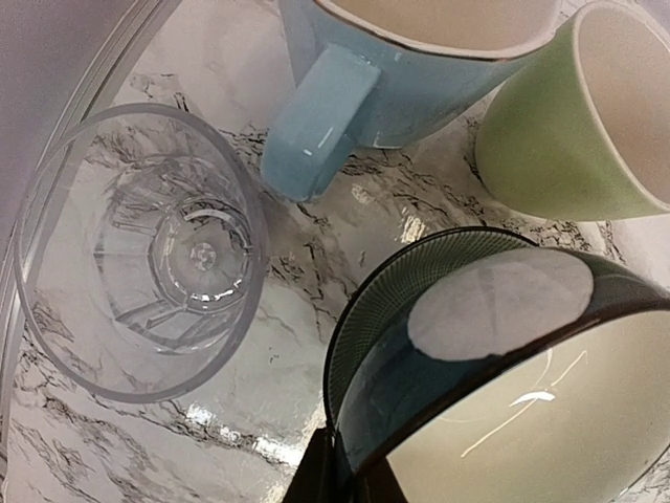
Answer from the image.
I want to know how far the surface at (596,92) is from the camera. 12.5 cm or so.
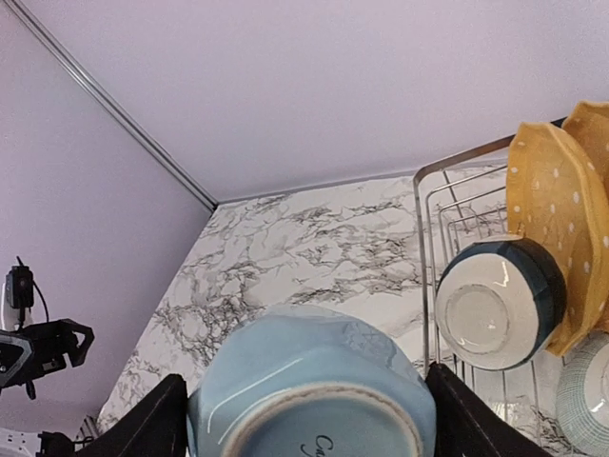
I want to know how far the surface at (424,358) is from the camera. 32.6 cm or so.
